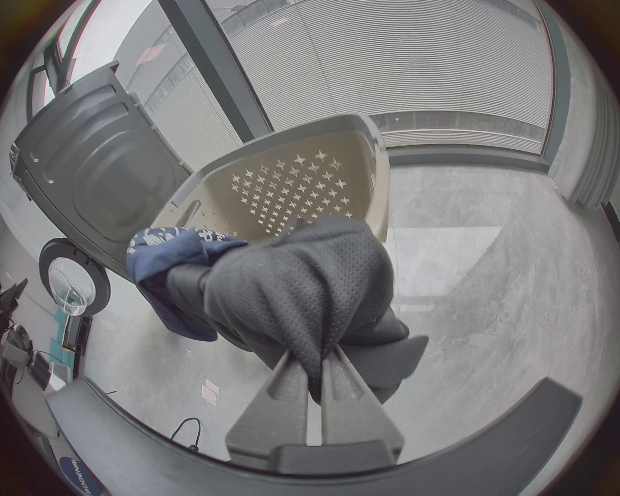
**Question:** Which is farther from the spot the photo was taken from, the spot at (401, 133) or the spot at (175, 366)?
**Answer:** Farther: the spot at (401, 133)

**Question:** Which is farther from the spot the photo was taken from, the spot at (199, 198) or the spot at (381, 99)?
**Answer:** Farther: the spot at (381, 99)

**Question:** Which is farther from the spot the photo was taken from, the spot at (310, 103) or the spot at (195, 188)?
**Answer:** Farther: the spot at (310, 103)

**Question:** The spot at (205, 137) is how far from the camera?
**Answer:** The spot at (205, 137) sits about 71.5 centimetres away.

